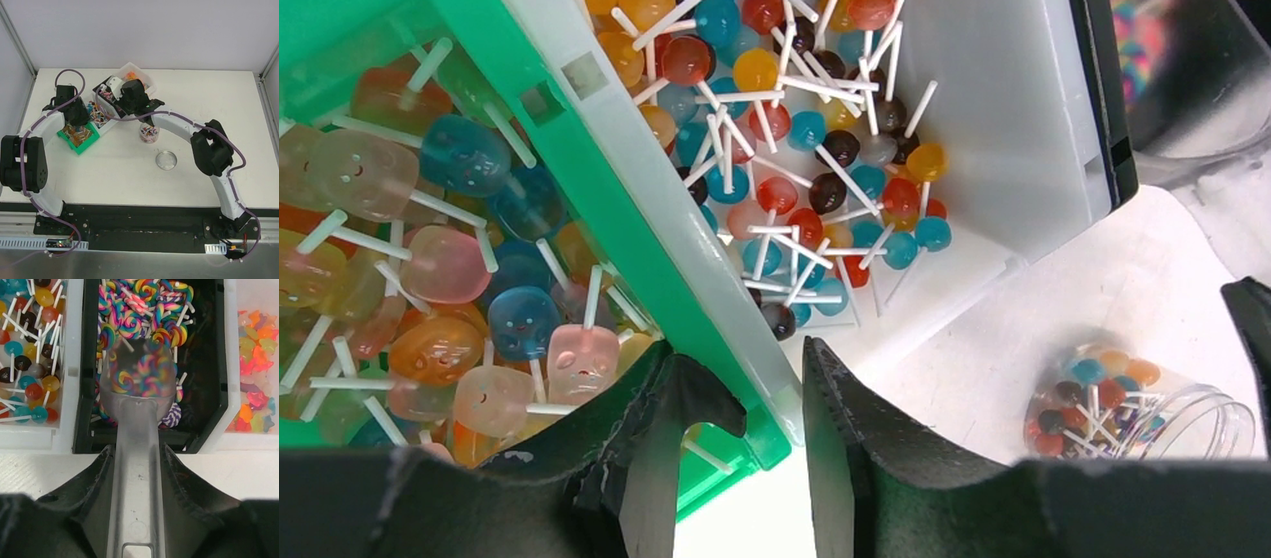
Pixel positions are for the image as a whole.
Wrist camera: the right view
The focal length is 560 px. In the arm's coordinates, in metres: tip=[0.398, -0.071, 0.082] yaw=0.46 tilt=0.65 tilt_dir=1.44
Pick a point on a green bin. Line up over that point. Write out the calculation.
Green bin: pixel (583, 161)
Going straight down, the gripper lands at: (745, 353)
Error right in the image ≈ -0.037 m
Error up in the image ≈ 0.053 m
Image right, in the arm's axes = (cos(yaw), sin(yaw)) = (cos(0.46), sin(0.46)) = (0.896, 0.444)
Image up, in the arm's axes = (-sin(yaw), cos(yaw)) = (-0.444, 0.896)
Move = error right × image right + error up × image up = -0.037 × (0.896, 0.444) + 0.053 × (-0.444, 0.896) = (-0.057, 0.031) m
Target = tip + move = (0.398, -0.071) + (-0.057, 0.031) = (0.341, -0.040) m
Length of the move = √((-0.057)² + 0.031²) = 0.065 m
Lined up already (within 0.02 m)? 0.065 ≥ 0.02, so no
